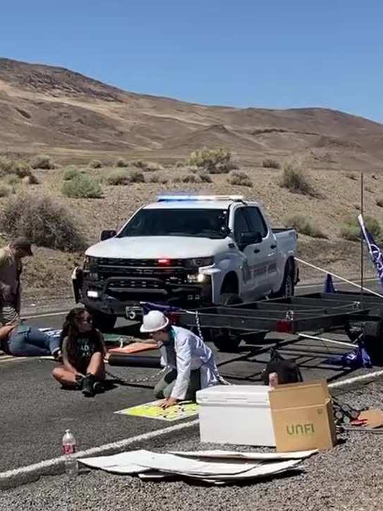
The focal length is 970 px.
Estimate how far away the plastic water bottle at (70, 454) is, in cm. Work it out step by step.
Edge pixels: (67, 429), (72, 474)
Actual span ≈ 32.8 cm
Apparent span = √((72 - 67)² + (474 - 429)²) = 45 px
Distance from the camera = focal length · actual span / apparent span = 970 · 32.8 / 45 = 707.0 cm
